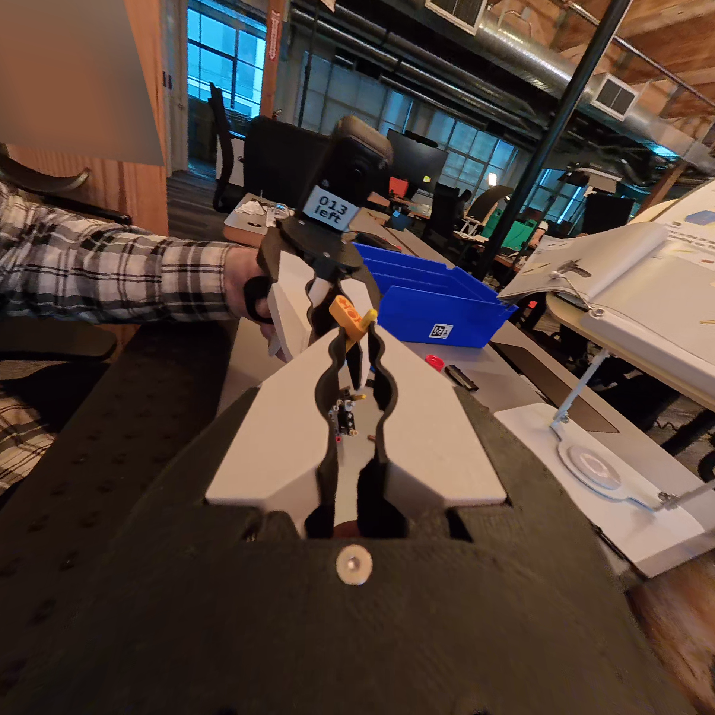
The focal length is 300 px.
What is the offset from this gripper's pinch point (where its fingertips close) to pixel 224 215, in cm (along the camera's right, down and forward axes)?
(-163.7, -174.1, 354.6)

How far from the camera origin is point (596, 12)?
3614 mm

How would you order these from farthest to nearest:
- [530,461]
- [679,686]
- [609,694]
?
[679,686] → [530,461] → [609,694]

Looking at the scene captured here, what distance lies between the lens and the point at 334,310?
15.0 cm

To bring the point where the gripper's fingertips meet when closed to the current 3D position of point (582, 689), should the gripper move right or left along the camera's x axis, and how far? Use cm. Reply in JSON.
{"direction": "right", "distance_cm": 2.8}

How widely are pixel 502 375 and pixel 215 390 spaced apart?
0.469 metres

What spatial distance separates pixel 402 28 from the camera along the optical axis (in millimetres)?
4397

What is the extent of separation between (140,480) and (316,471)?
0.654ft

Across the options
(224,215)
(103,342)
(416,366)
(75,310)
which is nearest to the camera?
(416,366)

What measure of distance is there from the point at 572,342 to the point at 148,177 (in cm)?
256.9

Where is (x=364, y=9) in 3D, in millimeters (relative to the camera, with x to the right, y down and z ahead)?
(104, -4974, 4292)

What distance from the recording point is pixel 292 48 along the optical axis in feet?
16.306

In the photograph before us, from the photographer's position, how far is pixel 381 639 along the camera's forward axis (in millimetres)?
42

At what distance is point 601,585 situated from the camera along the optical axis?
0.051 meters

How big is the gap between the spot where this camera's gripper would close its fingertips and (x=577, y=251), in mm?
419

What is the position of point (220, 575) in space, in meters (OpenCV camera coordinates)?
(-0.022, 0.035, 0.048)

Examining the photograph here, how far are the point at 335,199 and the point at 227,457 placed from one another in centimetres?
22.5

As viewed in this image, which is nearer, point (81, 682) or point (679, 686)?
point (81, 682)

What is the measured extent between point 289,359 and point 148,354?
0.713 ft

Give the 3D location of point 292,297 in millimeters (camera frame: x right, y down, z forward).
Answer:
(-40, -37, 186)

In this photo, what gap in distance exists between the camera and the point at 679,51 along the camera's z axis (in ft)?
12.455

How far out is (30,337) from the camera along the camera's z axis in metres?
0.403

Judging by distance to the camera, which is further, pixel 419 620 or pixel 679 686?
pixel 679 686

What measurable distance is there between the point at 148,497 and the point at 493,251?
123.7cm

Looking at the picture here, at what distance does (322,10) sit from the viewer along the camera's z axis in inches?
177.73

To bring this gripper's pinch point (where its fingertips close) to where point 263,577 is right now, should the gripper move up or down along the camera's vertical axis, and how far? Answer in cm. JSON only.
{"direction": "down", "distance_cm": 5.0}

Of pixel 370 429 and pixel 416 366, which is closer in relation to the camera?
pixel 416 366
